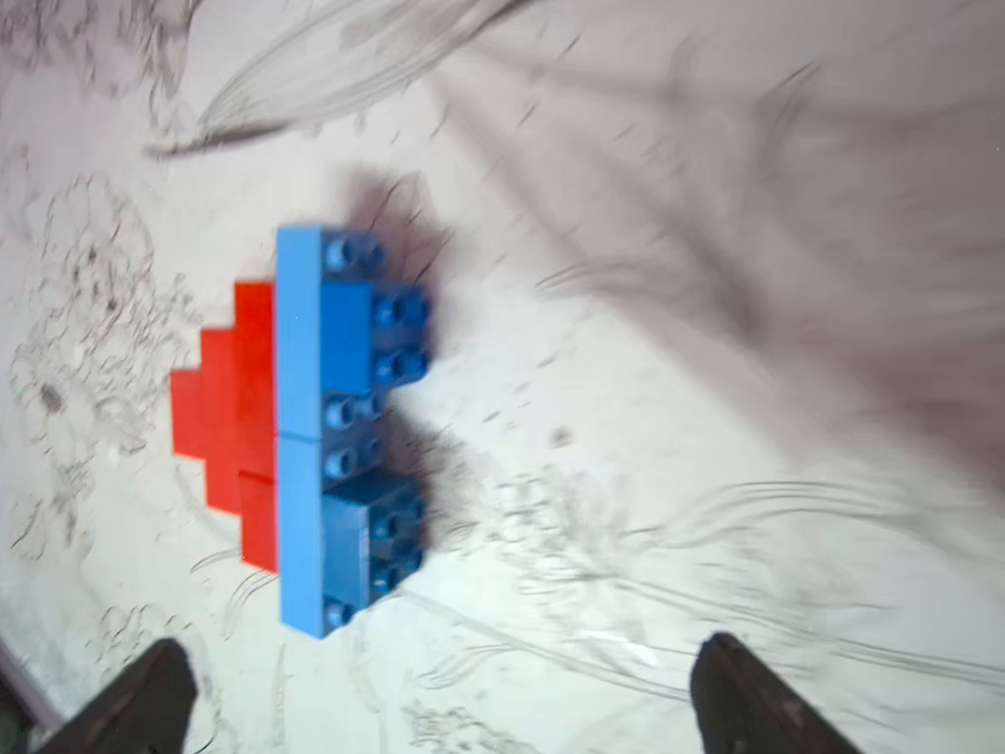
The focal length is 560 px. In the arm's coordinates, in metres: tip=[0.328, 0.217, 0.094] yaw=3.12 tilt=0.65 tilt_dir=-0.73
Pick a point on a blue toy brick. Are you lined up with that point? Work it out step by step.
Blue toy brick: pixel (374, 509)
Where the gripper would land if lowered vertically: (588, 516)
Gap right in the picture ≈ -0.061 m
Gap up in the picture ≈ -0.001 m
Picture right, in the arm's axes = (cos(yaw), sin(yaw)) = (cos(3.12), sin(3.12)) = (-1.000, 0.022)
Picture up, in the arm's axes = (-sin(yaw), cos(yaw)) = (-0.022, -1.000)
Move = gap right * picture right + gap up * picture up = -0.061 * (-1.000, 0.022) + (-0.001) * (-0.022, -1.000) = (0.061, 0.000) m
Goal = tip + move = (0.328, 0.217) + (0.061, 0.000) = (0.389, 0.217) m
Length of the move = sqrt(0.061^2 + 0.000^2) = 0.061 m
Lined up (within 0.02 m)? 0.061 >= 0.02, so no
